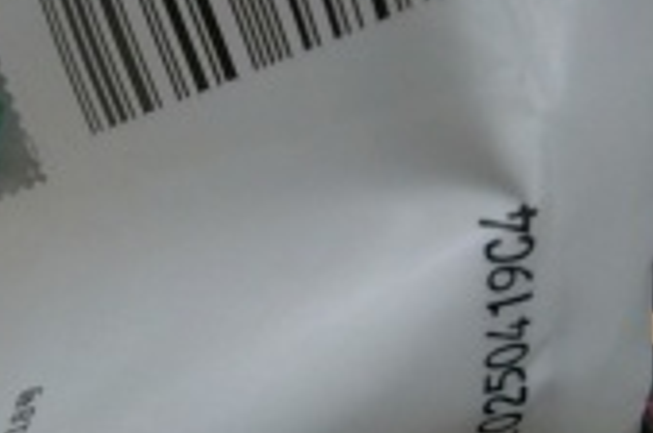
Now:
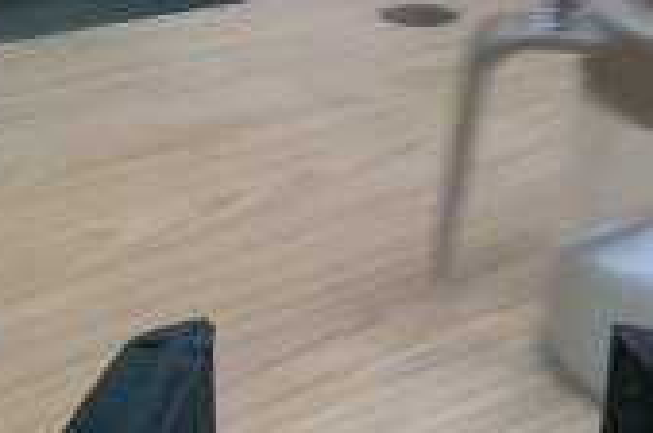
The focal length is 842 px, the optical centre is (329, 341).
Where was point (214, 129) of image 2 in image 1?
out of view
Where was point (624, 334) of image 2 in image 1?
on the gripper
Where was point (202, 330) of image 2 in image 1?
on the gripper
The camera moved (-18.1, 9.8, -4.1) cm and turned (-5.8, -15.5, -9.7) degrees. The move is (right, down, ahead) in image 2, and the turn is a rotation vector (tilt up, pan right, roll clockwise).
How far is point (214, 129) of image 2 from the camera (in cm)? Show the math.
Match in image 1: out of view, so can't triangulate
Depth by eye ≈ 36.5 cm
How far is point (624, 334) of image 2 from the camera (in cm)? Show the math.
Match in image 1: it moves with the camera, so can't triangulate
Depth by eye ≈ 9.6 cm
